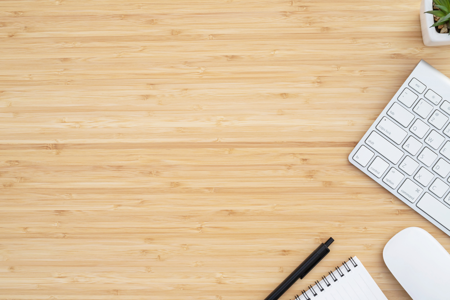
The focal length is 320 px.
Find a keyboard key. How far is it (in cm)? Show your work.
Pixel: (384, 147)
Opposite edges: (368, 136), (399, 158)
Span in the image = √((399 − 368)² + (158 − 136)²) = 38 px
Actual span ≈ 3.9 cm
Depth = focal length × actual span / span in the image = 320 × 3.9 / 38 = 32.8 cm
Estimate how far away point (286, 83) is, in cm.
33.9
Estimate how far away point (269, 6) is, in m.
0.343
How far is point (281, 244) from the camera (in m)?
0.332
